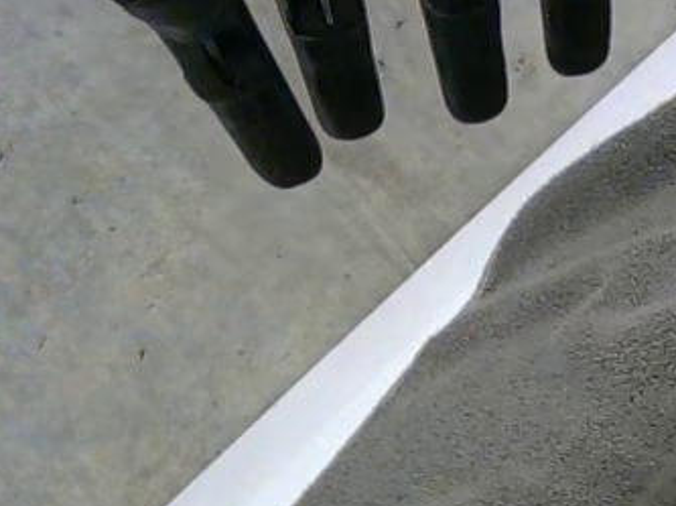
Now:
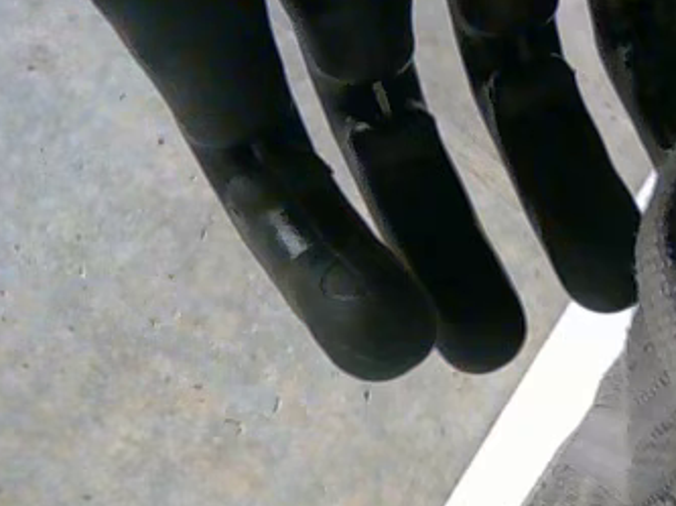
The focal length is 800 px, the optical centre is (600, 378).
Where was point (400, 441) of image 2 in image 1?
[167, 405]
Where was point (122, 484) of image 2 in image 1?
out of view
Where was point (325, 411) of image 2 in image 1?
[94, 360]
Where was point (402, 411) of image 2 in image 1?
[176, 376]
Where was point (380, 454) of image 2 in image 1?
[143, 412]
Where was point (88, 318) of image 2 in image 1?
out of view
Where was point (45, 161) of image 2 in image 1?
out of view
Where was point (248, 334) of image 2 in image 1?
[27, 268]
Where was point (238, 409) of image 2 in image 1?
out of view
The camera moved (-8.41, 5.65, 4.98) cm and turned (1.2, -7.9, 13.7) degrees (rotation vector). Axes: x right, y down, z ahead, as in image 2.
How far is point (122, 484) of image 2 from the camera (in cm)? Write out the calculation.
Match in image 1: out of view, so can't triangulate
Depth ≈ 54.9 cm
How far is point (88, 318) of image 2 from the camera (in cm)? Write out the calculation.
Match in image 1: out of view, so can't triangulate
Depth ≈ 54.0 cm
